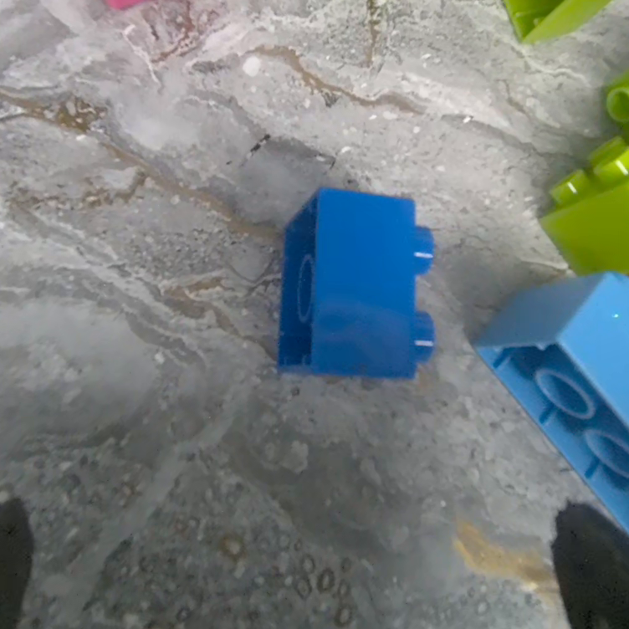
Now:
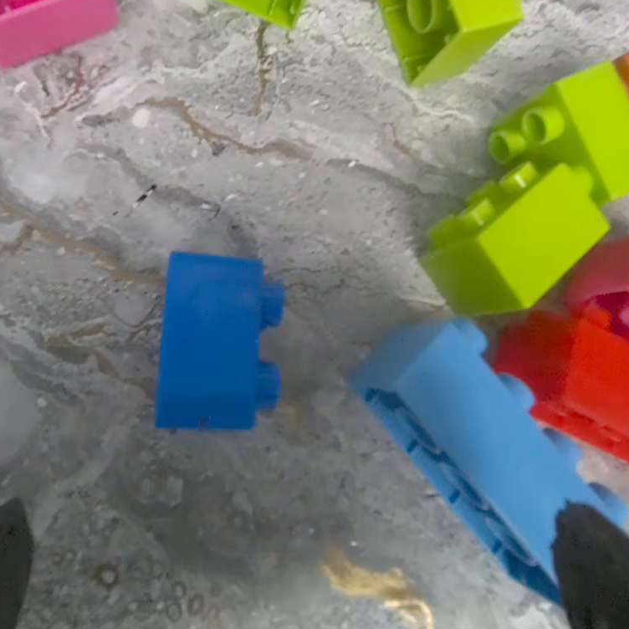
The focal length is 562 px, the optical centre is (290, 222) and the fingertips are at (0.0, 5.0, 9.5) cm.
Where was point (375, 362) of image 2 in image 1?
[511, 322]
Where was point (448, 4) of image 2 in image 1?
out of view
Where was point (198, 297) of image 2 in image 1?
[350, 235]
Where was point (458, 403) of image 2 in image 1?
[623, 359]
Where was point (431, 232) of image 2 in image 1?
[553, 191]
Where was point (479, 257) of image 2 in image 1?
out of view
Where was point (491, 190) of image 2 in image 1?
[622, 144]
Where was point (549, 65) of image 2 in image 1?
out of view
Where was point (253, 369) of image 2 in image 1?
[410, 316]
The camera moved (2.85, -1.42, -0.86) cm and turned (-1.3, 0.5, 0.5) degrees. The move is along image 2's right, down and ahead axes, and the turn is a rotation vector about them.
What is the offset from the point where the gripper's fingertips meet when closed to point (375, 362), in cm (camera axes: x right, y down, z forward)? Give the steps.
In image 1: (511, 322)
Lens distortion: small
With the camera's turn undone = (511, 322) rotated by (1.3, -0.5, -0.5) degrees = (505, 307)
Disparity in x = 505 − 375 = 130 px
Pixels from centre = 505 − 290 = 215 px
Depth = (focal length × move right − pixels from centre × move ahead) / disparity = (562 × 2.85 − 215 × (-0.86)) / 130 = (1601.7 − (-184.9)) / 130 = 1786.6 / 130 = 13.7 cm
Right of the camera ≈ 2.1 cm
Down from the camera ≈ 3.2 cm
Offset = (right, down, depth) − fingertips = (2.1, 3.2, 13.7) − (0.0, 5.0, 9.5) = (2.1, -1.8, 4.2) cm
Between the fingers? no
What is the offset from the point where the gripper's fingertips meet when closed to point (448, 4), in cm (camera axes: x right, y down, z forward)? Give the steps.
In image 1: out of view, so can't triangulate
Estimated depth ≈ 15.0 cm
Right of the camera ≈ 4.2 cm
Down from the camera ≈ -5.4 cm
Offset = (right, down, depth) − fingertips = (4.2, -5.4, 15.0) − (0.0, 5.0, 9.5) = (4.2, -10.4, 5.5) cm
Between the fingers? no
